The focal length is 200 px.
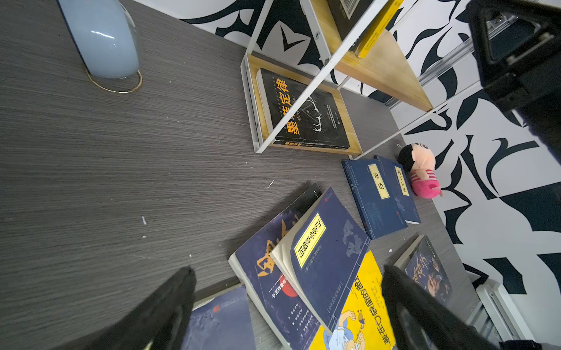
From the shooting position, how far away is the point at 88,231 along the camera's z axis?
20.3 cm

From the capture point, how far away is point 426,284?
456 millimetres

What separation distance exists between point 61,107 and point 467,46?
1.068 meters

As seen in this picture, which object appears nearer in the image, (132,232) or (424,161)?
(132,232)

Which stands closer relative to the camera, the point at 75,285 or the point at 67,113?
the point at 75,285

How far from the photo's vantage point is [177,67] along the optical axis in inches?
13.49

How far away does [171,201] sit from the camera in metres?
0.256

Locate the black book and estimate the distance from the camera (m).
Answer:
[303, 115], 0.401 m

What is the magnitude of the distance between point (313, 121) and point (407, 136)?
0.651m

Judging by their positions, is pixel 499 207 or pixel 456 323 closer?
pixel 456 323

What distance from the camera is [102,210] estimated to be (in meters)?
0.216

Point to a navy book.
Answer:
(375,197)

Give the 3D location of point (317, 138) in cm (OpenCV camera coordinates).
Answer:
(6.1, -5.5, 39.9)

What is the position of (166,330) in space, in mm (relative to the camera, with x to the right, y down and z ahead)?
(-46, 58, 75)

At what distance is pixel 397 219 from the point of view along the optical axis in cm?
49.1

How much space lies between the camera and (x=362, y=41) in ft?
0.770

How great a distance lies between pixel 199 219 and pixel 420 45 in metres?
0.837

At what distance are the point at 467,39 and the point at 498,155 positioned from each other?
0.394m

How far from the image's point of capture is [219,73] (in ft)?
1.285
